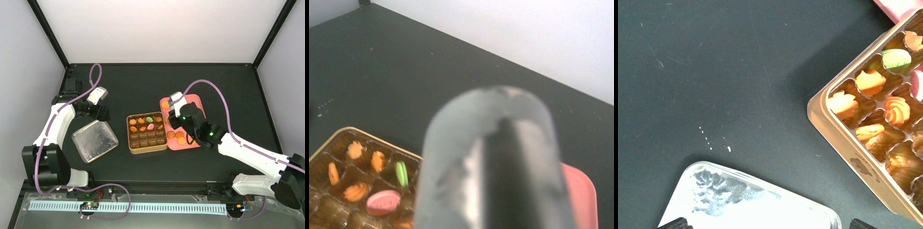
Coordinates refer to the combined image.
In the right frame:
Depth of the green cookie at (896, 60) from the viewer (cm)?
23.4 cm, roughly.
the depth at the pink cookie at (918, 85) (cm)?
About 22.8 cm from the camera.
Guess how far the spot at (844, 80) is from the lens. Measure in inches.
Roughly 8.3 in.
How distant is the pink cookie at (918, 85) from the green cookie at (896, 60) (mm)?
roughly 37 mm
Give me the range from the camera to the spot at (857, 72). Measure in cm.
I'd estimate 22.1 cm.
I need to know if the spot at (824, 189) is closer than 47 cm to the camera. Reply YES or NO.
YES
